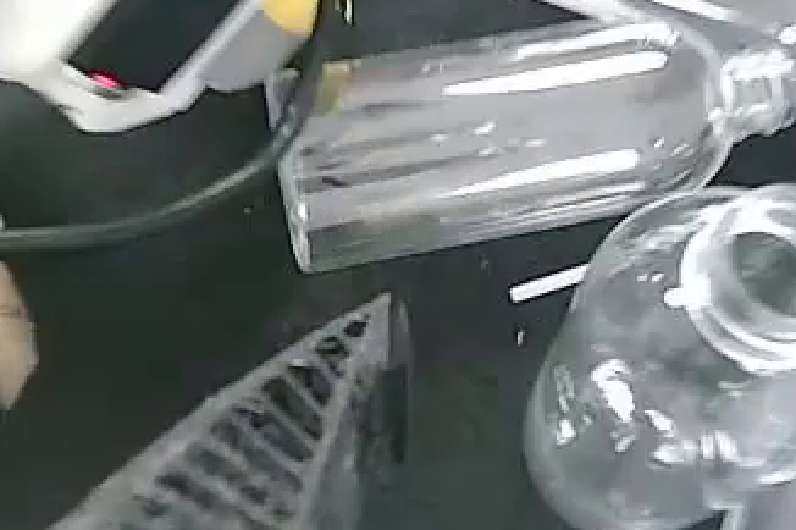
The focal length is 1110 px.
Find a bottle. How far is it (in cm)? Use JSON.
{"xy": [572, 123], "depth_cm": 23.2}
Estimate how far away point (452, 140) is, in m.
0.230
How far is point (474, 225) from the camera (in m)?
0.234
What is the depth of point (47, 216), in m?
0.239
